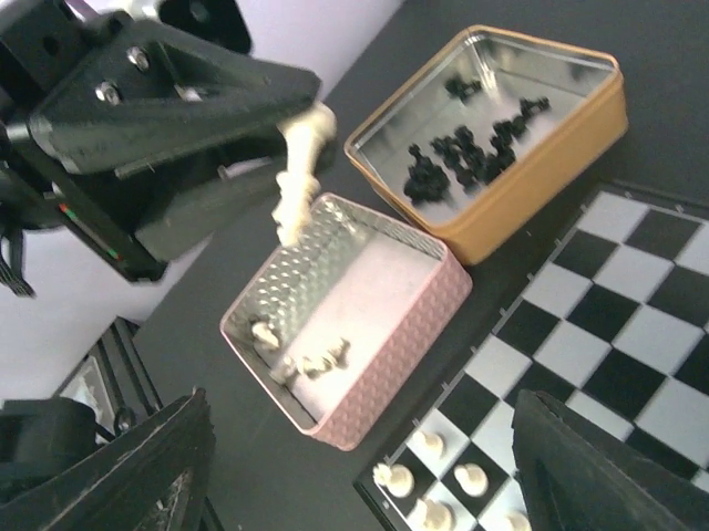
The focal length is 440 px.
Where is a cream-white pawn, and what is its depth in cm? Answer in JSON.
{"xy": [432, 441], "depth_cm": 27.6}
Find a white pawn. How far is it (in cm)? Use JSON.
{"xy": [471, 476], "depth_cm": 24.9}
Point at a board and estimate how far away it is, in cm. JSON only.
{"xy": [604, 331], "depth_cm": 25.7}
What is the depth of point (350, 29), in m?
0.708
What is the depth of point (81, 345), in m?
0.636
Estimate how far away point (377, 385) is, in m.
0.311
